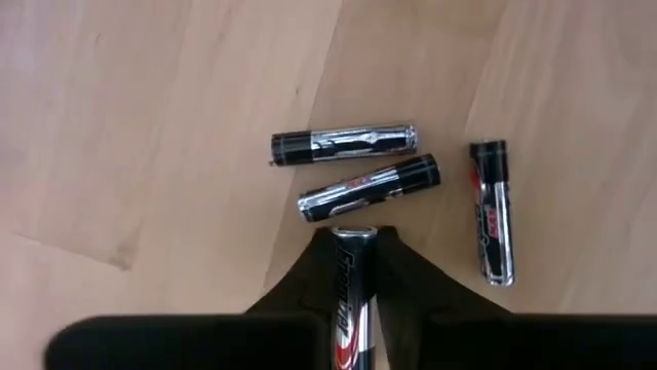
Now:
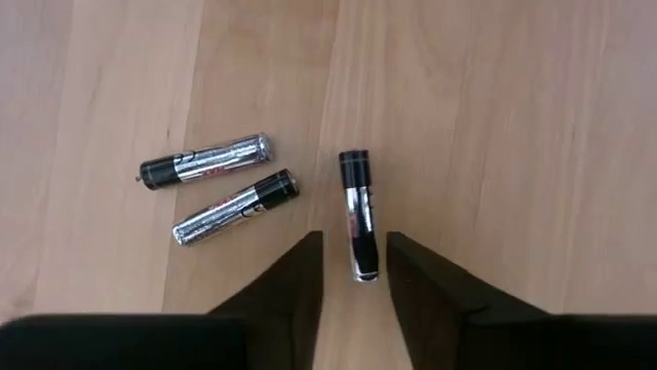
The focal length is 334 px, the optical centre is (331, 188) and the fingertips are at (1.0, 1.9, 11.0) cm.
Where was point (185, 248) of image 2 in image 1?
[308, 221]
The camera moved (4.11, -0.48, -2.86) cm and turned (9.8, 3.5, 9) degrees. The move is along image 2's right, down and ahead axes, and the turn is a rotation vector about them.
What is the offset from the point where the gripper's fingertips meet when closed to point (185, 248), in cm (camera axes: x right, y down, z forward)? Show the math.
Match in image 1: (308, 221)
Lens distortion: small
Corrected for the turn = (308, 221) rotated by (-9.8, -3.5, -9) degrees = (297, 285)
Shift in x = 297 - 185 = 112 px
Pixels from centre = 297 - 331 = -34 px
Depth = (focal length * move right - pixels from centre * move ahead) / shift = (334 * 4.11 - (-34) * (-2.86)) / 112 = (1372.74 - 97.24) / 112 = 1275.5 / 112 = 11.4 cm
Right of the camera = (x - centre x) * depth / focal length = (185 - 331) * 11.4 / 334 = -5.0 cm
Down from the camera = (y - centre y) * depth / focal length = (248 - 188) * 11.4 / 334 = 2.0 cm
From the fingertips = (right, down, depth) - fingertips = (-5.0, 2.0, 11.4) - (1.0, 1.9, 11.0) = (-6.0, 0.1, 0.4) cm
Is that point where the fingertips would close? no
